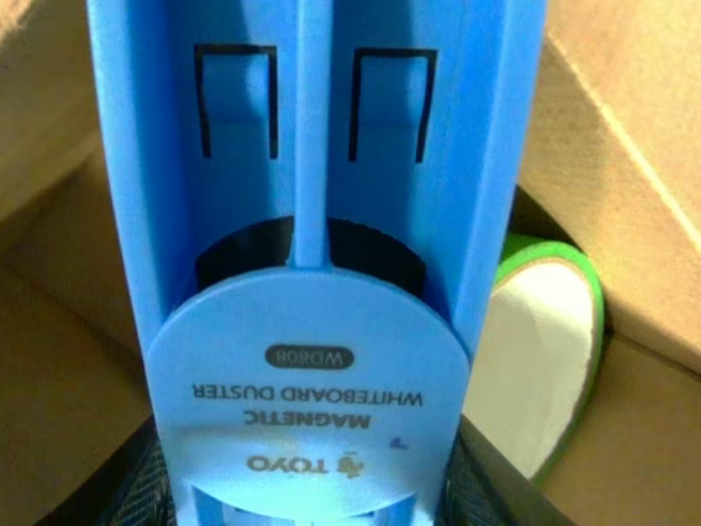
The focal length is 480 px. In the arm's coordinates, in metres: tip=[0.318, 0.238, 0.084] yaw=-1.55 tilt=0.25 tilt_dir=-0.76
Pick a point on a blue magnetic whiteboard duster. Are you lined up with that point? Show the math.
Blue magnetic whiteboard duster: at (316, 119)
Where the gripper would land: (305, 435)
Offset right in the image: about -0.004 m
Offset up in the image: about 0.060 m
Image right, in the arm's axes = (cos(yaw), sin(yaw)) = (cos(-1.55), sin(-1.55)) = (0.021, -1.000)
Image up, in the arm's axes = (-sin(yaw), cos(yaw)) = (1.000, 0.021)
Move = offset right * image right + offset up * image up = -0.004 * (0.021, -1.000) + 0.060 * (1.000, 0.021) = (0.060, 0.005) m
Target = tip + move = (0.318, 0.238) + (0.060, 0.005) = (0.378, 0.243) m
Distance to move = sqrt(0.060^2 + 0.005^2) = 0.060 m
Lined up (within 0.02 m)? 0.060 >= 0.02, so no
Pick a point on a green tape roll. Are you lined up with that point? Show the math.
Green tape roll: at (536, 363)
Where the gripper would land: (305, 435)
Offset right in the image: about 0.085 m
Offset up in the image: about -0.013 m (measured in the arm's xy plane; from this camera angle, the point appears above the landing spot)
Image right, in the arm's axes = (cos(yaw), sin(yaw)) = (cos(-1.55), sin(-1.55)) = (0.021, -1.000)
Image up, in the arm's axes = (-sin(yaw), cos(yaw)) = (1.000, 0.021)
Move = offset right * image right + offset up * image up = 0.085 * (0.021, -1.000) + (-0.013) * (1.000, 0.021) = (-0.011, -0.085) m
Target = tip + move = (0.318, 0.238) + (-0.011, -0.085) = (0.307, 0.153) m
Distance to move = sqrt((-0.011)^2 + (-0.085)^2) = 0.086 m
Lined up (within 0.02 m)? 0.086 >= 0.02, so no
